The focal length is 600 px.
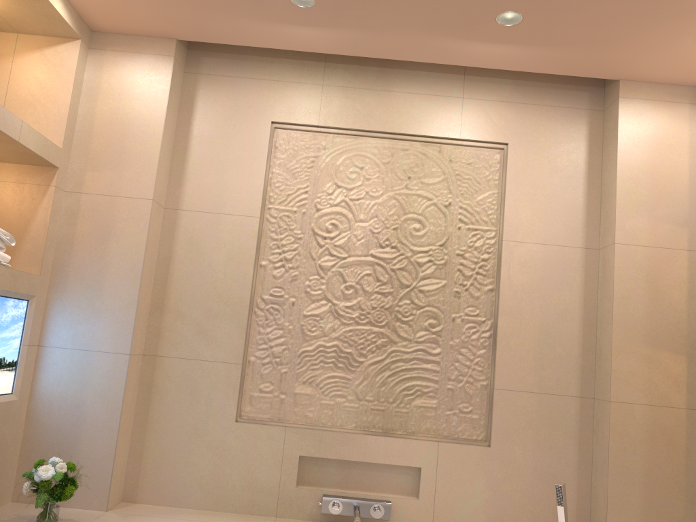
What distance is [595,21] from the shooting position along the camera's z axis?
2188 millimetres

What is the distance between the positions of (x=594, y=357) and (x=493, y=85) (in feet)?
4.22

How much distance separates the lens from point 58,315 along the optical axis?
7.98 feet

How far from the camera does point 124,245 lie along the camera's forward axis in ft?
8.13

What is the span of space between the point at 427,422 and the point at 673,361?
3.34ft

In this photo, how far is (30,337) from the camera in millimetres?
2355

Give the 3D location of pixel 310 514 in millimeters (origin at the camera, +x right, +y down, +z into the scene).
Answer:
(-154, 1038, 2464)

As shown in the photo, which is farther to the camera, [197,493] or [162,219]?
[162,219]

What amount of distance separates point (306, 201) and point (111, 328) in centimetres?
97

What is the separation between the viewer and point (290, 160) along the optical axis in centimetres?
272

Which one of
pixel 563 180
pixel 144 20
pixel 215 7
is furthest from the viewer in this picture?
pixel 563 180

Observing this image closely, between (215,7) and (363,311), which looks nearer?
(215,7)

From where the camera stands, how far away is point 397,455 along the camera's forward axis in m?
2.50

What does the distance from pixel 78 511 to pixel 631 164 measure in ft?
8.57

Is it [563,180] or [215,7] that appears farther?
[563,180]

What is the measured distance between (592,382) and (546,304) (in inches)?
14.7

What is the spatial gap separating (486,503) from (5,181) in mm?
2359

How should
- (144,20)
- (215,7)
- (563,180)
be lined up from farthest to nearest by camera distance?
(563,180)
(144,20)
(215,7)

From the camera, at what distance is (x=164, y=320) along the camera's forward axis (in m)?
2.58

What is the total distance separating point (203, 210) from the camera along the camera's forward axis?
265 cm

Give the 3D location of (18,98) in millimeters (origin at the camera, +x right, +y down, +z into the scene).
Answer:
(-1364, -673, 2492)

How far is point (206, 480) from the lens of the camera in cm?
248

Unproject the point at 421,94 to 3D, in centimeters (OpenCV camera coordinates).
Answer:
(33, -76, 274)
